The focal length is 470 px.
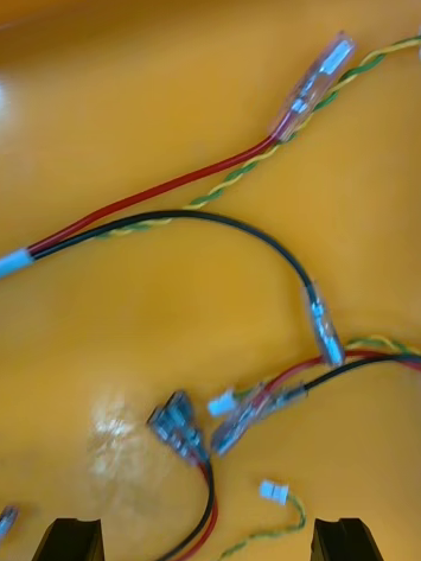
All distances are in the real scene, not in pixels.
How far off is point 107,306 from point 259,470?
0.071 metres

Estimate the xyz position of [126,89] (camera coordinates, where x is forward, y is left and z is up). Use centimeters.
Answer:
(10.2, 1.8, 4.1)

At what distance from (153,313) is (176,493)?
66 millimetres

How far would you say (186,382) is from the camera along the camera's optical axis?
0.429ft

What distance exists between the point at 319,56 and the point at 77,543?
11.1 cm

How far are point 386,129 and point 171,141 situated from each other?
48 millimetres

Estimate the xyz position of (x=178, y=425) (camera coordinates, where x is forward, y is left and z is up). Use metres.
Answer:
(0.134, 0.009, -0.042)

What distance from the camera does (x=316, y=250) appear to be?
0.380 feet

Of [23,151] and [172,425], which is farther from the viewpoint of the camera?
[172,425]

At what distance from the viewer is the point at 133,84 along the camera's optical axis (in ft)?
0.334

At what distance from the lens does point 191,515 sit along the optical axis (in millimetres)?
152

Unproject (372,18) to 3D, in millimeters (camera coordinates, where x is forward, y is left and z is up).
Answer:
(97, -33, 53)

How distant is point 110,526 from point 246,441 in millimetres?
58

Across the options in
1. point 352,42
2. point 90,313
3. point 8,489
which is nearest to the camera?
point 352,42

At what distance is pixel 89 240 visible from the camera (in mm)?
115

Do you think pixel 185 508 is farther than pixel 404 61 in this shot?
Yes

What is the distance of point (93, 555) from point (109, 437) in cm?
4.9

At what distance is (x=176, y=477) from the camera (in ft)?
0.476

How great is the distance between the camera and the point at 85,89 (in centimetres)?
10.2

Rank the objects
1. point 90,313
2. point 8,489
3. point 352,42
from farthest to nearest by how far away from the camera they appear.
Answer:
point 8,489 → point 90,313 → point 352,42

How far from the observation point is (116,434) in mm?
138

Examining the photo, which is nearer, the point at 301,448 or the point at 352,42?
the point at 352,42

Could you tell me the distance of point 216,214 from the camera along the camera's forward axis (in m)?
0.112
